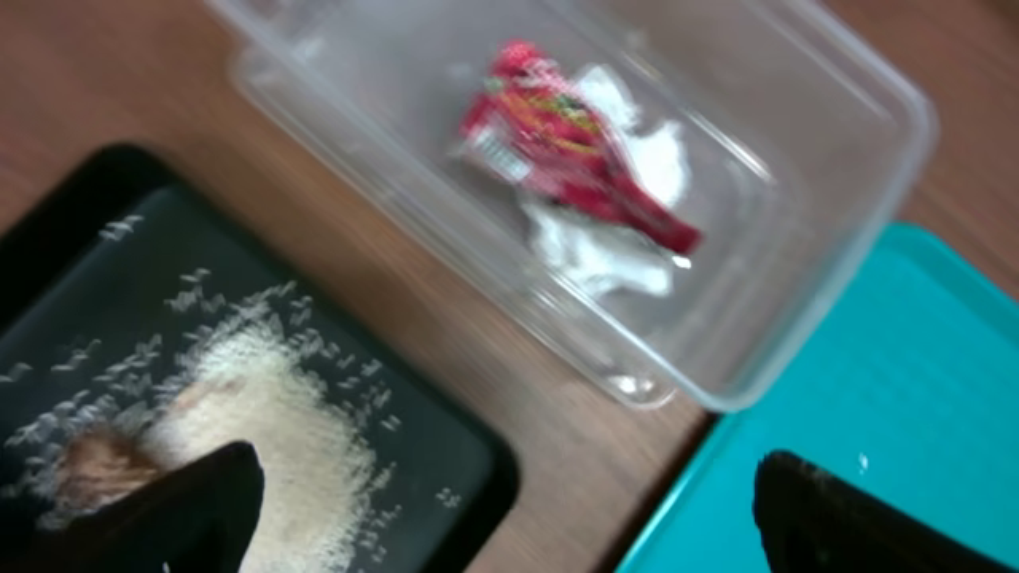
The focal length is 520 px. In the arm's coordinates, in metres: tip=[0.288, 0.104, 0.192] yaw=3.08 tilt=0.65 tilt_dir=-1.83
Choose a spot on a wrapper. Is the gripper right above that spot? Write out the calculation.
Wrapper: at (567, 136)
Spot straight below the gripper: (456, 411)
Offset right in the image: about 0.046 m
Offset up in the image: about 0.134 m
Image right, in the arm's axes = (cos(yaw), sin(yaw)) = (cos(3.08), sin(3.08)) = (-0.998, 0.062)
Image up, in the arm's axes = (-sin(yaw), cos(yaw)) = (-0.062, -0.998)
Move = offset right * image right + offset up * image up = 0.046 * (-0.998, 0.062) + 0.134 * (-0.062, -0.998) = (-0.054, -0.131) m
Target = tip + move = (0.288, 0.104) + (-0.054, -0.131) = (0.234, -0.027) m
Distance to move = sqrt((-0.054)^2 + (-0.131)^2) = 0.142 m
Lined up (within 0.02 m)? 0.142 >= 0.02, so no
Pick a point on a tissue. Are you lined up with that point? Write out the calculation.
Tissue: at (613, 253)
Spot straight below the gripper: (456, 411)
Offset right in the image: about 0.075 m
Offset up in the image: about 0.083 m
Image right, in the arm's axes = (cos(yaw), sin(yaw)) = (cos(3.08), sin(3.08)) = (-0.998, 0.062)
Image up, in the arm's axes = (-sin(yaw), cos(yaw)) = (-0.062, -0.998)
Move = offset right * image right + offset up * image up = 0.075 * (-0.998, 0.062) + 0.083 * (-0.062, -0.998) = (-0.080, -0.078) m
Target = tip + move = (0.288, 0.104) + (-0.080, -0.078) = (0.208, 0.026) m
Distance to move = sqrt((-0.080)^2 + (-0.078)^2) = 0.112 m
Lined up (within 0.02 m)? 0.112 >= 0.02, so no
